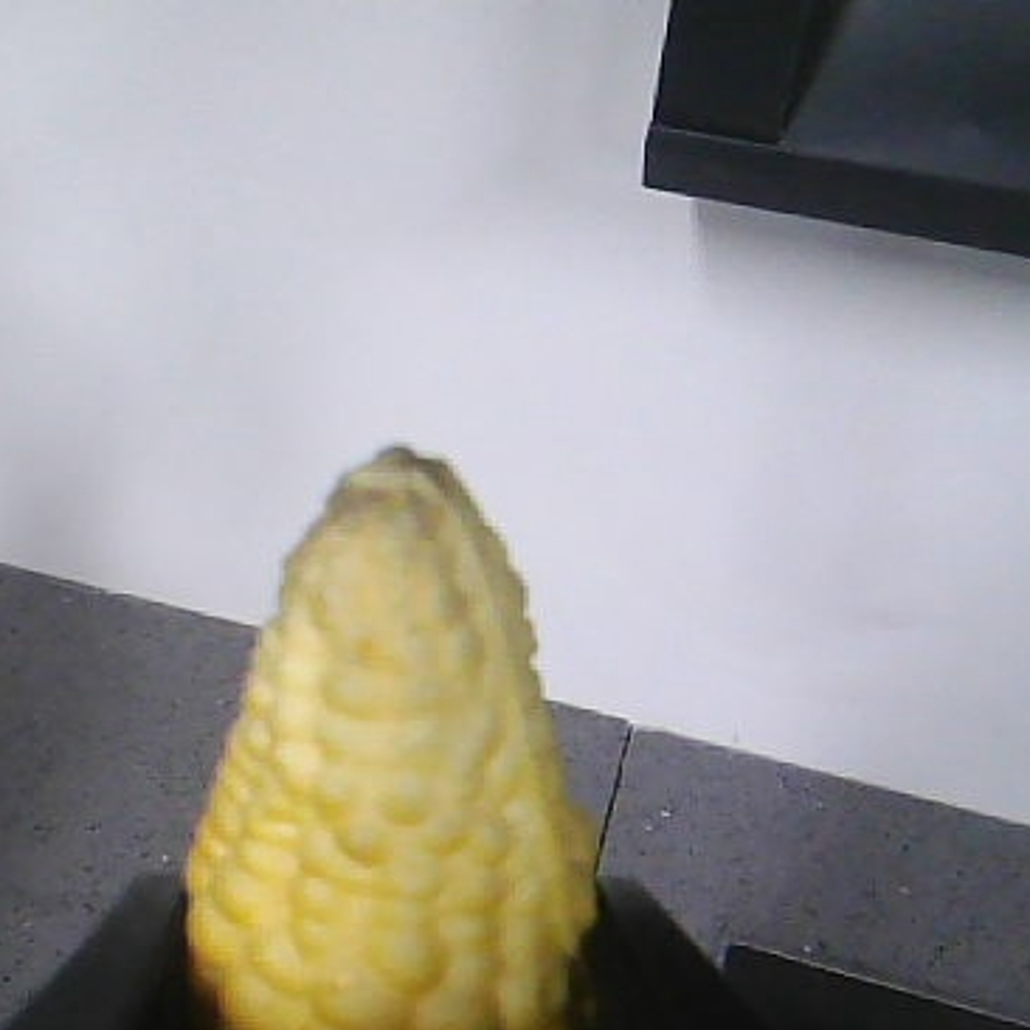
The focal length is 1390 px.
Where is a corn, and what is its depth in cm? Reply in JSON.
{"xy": [389, 865], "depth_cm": 9.7}
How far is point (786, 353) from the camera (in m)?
0.506
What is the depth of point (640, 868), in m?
0.615
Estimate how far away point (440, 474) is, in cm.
10.5
